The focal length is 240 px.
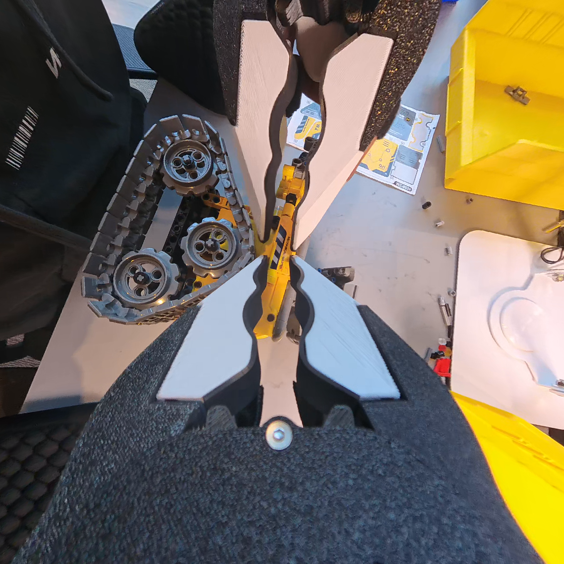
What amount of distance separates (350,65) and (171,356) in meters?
0.135

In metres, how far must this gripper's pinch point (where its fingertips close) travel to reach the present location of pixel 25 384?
0.392

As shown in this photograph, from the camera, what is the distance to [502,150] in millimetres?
234

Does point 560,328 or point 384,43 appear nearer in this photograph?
point 384,43

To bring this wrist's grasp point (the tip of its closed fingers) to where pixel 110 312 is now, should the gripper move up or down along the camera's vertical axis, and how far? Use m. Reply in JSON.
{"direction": "down", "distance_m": 0.031}

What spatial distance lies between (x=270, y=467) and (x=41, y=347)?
46.3cm

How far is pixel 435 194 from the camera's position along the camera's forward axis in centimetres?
31.9

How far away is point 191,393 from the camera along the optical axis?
64 mm

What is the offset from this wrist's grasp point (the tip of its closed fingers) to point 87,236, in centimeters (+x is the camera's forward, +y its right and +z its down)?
(9.6, -20.4, -3.4)

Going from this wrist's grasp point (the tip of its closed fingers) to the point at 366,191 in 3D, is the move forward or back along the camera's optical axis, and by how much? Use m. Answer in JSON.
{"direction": "forward", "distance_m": 0.159}

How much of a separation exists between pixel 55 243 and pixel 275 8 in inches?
10.26

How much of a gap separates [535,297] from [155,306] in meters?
0.426

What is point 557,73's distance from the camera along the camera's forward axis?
33.1 cm

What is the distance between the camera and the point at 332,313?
3.59 inches

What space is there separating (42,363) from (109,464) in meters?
0.302

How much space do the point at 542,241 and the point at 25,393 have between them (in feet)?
2.325

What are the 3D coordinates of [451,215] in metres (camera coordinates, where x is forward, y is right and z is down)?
(0.316, 0.225, -0.088)

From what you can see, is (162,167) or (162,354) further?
(162,167)

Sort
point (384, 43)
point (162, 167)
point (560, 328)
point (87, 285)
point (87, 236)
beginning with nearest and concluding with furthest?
point (384, 43) → point (87, 285) → point (162, 167) → point (87, 236) → point (560, 328)

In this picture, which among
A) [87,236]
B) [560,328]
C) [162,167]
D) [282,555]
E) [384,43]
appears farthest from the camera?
[560,328]

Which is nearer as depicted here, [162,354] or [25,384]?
[162,354]

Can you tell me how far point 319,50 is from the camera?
0.407ft

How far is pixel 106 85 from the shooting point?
23.9cm

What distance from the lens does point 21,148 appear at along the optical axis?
0.175 m

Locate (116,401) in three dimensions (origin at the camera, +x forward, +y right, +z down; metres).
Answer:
(0.062, -0.043, 0.031)

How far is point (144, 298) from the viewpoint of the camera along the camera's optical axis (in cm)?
13.7

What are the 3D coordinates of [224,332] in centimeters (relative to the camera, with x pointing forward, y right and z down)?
(8.3, -2.0, 1.8)
